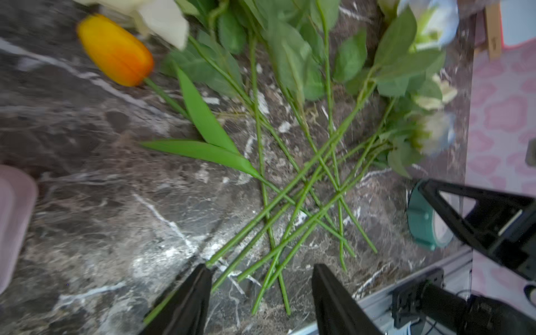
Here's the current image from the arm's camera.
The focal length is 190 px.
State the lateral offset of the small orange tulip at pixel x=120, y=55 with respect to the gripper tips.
left by 9.9 centimeters

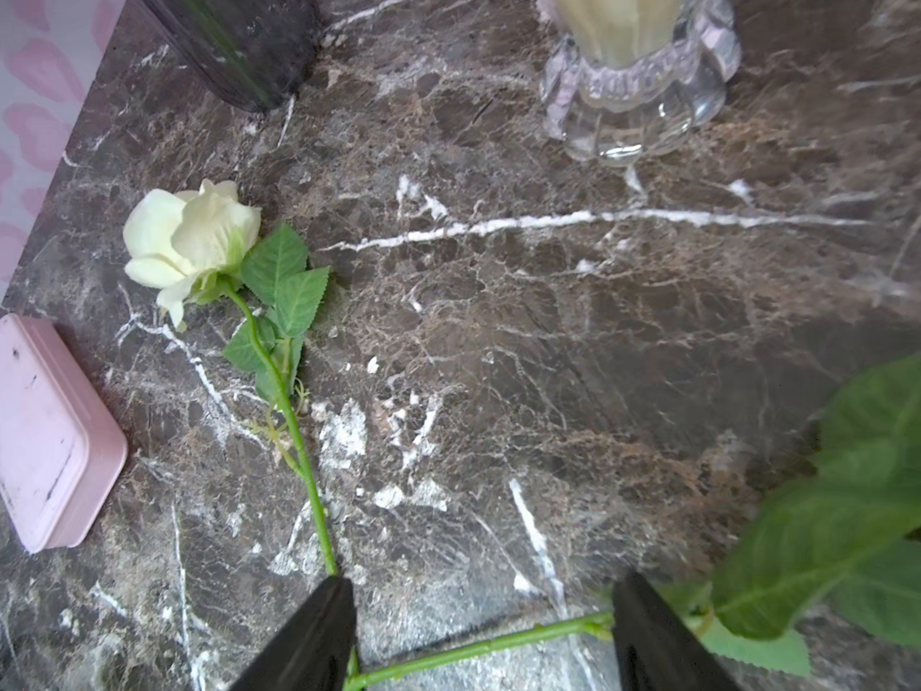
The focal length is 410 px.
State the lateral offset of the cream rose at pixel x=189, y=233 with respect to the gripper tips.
left by 17.3 centimeters

